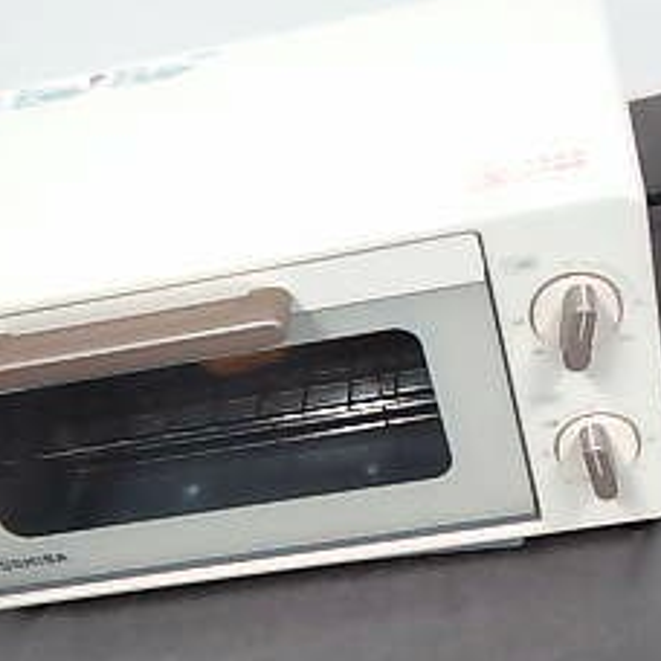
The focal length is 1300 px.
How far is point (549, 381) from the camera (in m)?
0.551
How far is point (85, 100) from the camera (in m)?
0.656
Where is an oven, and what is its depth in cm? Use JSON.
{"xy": [256, 302], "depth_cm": 51.5}
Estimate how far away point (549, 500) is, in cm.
60.5
